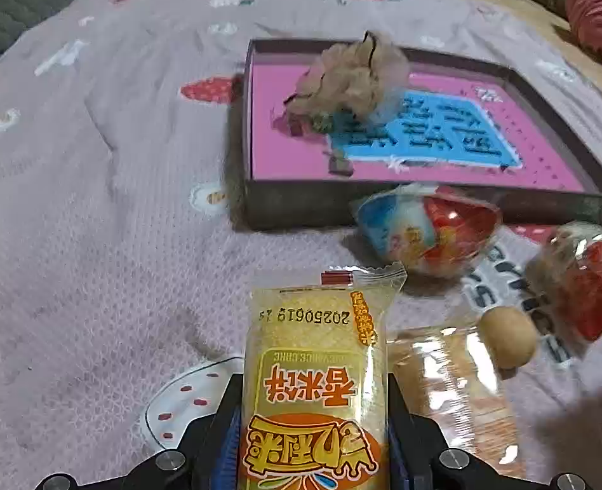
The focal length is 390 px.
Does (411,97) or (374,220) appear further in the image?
(411,97)

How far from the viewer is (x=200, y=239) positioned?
221 millimetres

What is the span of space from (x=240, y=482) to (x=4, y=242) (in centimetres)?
22.4

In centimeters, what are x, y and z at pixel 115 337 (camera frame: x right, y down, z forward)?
(-8.9, 4.2, 17.0)

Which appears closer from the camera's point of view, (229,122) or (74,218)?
(74,218)

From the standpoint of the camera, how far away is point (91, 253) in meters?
0.205

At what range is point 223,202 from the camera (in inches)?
9.67

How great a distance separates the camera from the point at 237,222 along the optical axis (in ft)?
0.769

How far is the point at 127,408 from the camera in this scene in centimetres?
14.5

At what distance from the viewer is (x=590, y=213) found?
257 millimetres

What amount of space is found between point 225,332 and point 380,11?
581 millimetres

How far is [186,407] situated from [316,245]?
0.119 m

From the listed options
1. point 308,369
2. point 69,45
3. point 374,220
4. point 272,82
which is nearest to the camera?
point 308,369

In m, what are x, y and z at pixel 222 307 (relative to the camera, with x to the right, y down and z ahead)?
(-0.039, 0.030, 0.189)

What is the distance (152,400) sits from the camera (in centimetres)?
14.8

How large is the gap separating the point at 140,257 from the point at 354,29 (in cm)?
41.3

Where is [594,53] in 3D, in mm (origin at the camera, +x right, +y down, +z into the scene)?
(723, -510, 694)

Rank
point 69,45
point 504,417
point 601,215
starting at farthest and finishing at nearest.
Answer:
point 69,45 > point 601,215 > point 504,417

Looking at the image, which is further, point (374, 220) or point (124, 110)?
point (124, 110)

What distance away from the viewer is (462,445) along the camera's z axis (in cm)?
12.7

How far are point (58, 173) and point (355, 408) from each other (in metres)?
0.271

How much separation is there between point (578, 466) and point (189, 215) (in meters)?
0.257

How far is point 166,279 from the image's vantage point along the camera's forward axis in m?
0.197
